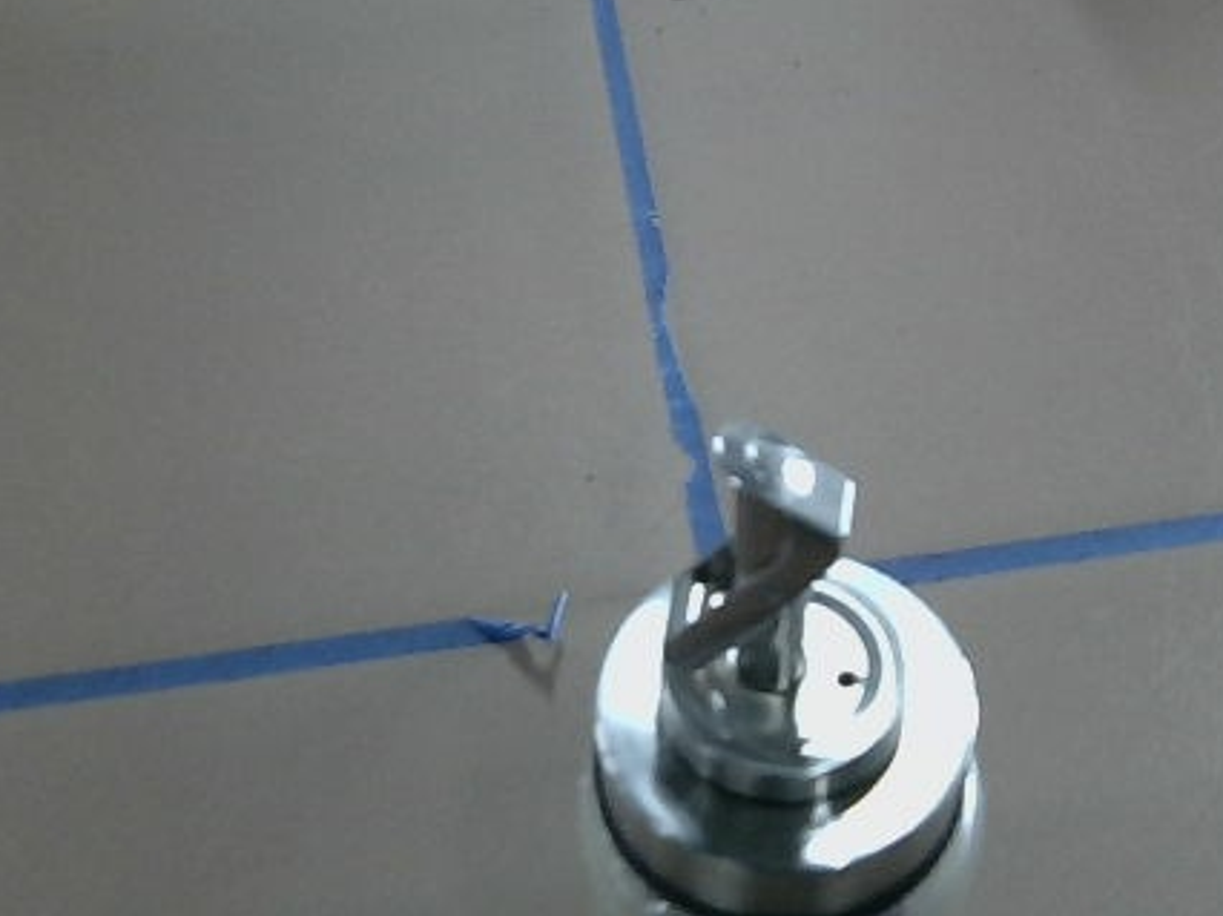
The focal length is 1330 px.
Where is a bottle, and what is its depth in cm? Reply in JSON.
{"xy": [785, 779], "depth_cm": 16.2}
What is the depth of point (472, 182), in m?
0.509
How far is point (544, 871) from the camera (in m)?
0.336
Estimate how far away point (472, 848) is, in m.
0.340
